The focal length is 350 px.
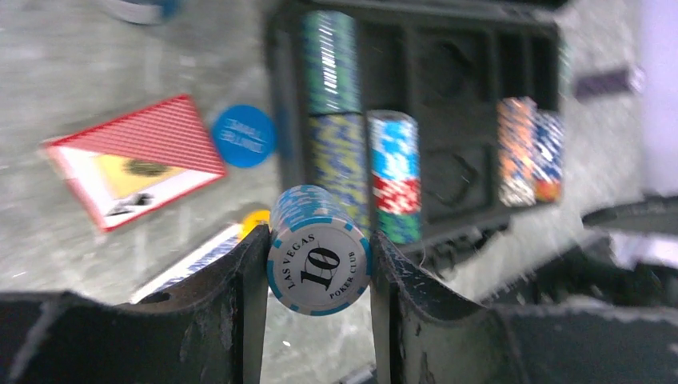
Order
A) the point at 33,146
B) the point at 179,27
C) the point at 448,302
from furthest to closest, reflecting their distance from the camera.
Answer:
the point at 179,27 > the point at 33,146 > the point at 448,302

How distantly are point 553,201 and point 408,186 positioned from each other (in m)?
0.214

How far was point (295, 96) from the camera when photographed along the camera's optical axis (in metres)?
0.247

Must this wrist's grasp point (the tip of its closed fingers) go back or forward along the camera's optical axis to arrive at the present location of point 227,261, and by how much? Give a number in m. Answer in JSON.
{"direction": "back", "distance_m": 0.047}

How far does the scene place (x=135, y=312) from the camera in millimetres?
48

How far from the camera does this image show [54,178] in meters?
0.229

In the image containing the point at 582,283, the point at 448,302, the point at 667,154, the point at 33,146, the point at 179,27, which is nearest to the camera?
the point at 448,302

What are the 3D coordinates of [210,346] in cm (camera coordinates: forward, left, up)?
(7.4, 2.8, -3.3)

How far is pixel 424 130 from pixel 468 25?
111mm

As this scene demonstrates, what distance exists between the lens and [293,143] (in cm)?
25.2

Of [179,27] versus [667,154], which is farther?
[667,154]

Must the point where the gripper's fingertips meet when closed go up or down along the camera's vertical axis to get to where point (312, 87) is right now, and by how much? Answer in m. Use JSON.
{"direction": "up", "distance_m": 0.094}

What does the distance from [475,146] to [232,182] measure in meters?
0.238

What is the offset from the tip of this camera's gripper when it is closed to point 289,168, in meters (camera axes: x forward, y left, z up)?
(0.118, 0.032, 0.037)

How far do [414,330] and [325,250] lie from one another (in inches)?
2.50

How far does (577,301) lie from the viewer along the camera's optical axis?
0.511m

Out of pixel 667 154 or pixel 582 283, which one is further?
pixel 667 154

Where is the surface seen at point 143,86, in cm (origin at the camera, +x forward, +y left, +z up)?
(24.7, 14.0, 7.8)

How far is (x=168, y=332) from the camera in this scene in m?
0.056

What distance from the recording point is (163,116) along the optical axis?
0.237m

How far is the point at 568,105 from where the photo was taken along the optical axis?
49.4cm

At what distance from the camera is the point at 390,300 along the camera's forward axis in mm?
95

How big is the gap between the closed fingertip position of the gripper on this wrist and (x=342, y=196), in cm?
10.9

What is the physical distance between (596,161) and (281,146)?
527mm

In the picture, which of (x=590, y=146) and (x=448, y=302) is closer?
(x=448, y=302)

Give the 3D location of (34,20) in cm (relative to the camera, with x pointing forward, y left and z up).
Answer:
(21.6, 19.2, 11.0)

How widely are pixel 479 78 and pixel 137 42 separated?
11.91 inches
